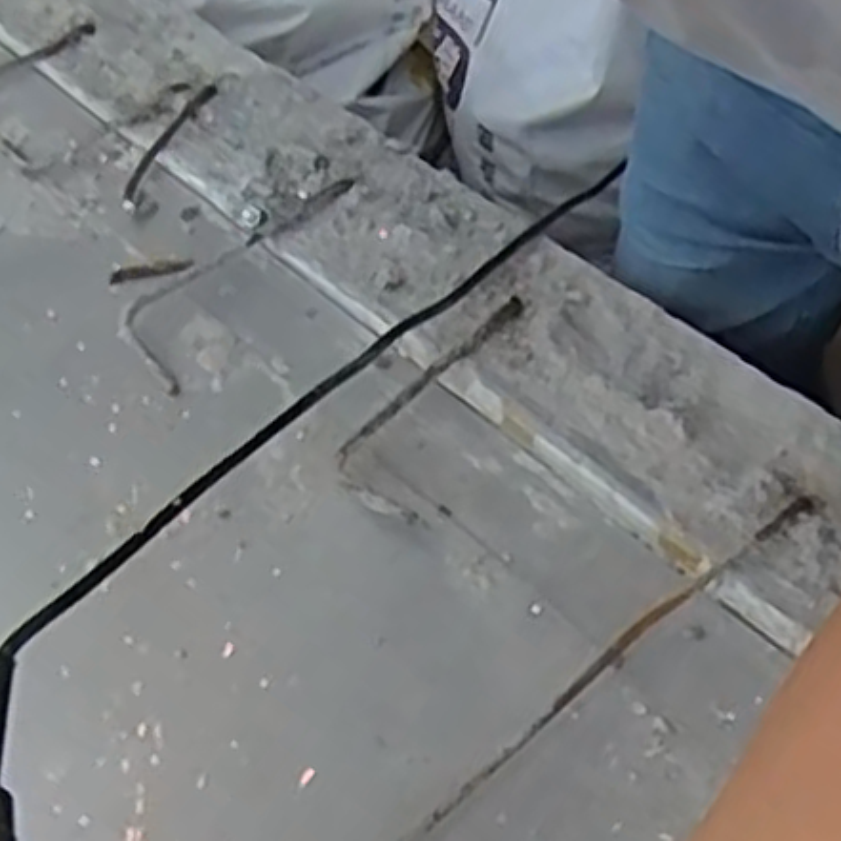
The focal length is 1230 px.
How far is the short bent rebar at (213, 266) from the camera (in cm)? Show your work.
Edges: (351, 177), (169, 395)
Actual size ~ 17.3 cm
Size in the image = sqrt((351 - 169)**2 + (395 - 177)**2) = 284 px
Distance from the camera = focal length * actual size / size in the image = 1230 * 17.3 / 284 = 74.9 cm
